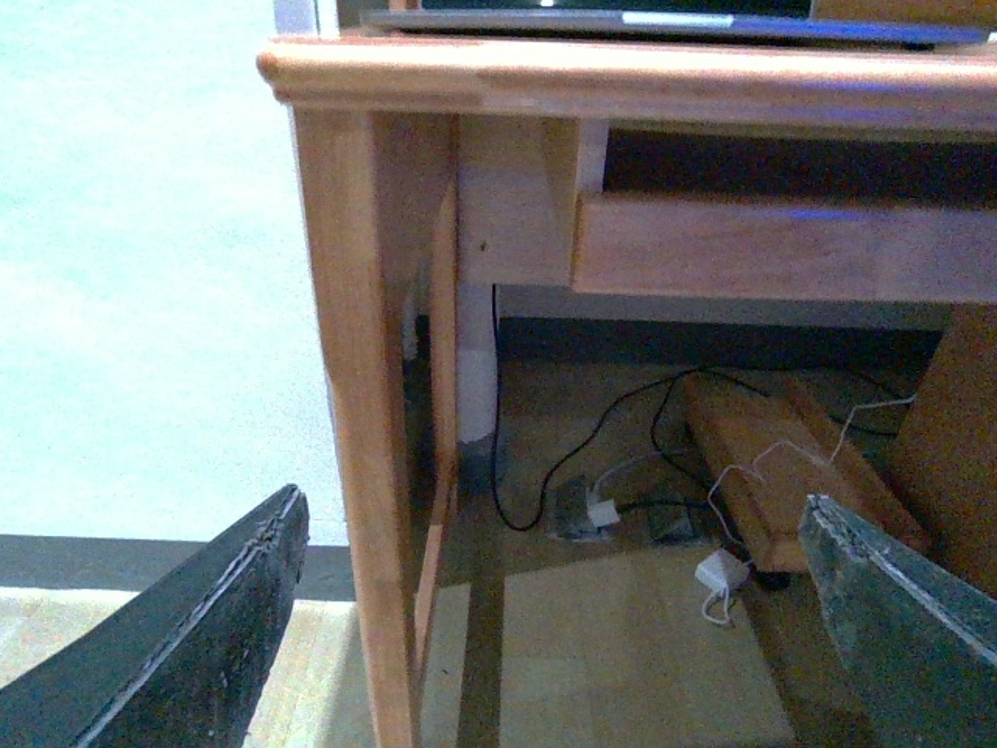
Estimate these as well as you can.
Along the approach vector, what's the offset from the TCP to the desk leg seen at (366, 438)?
0.244 meters

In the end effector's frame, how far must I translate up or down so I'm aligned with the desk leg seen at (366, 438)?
down 0.157 meters

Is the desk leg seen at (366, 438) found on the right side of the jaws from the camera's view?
no

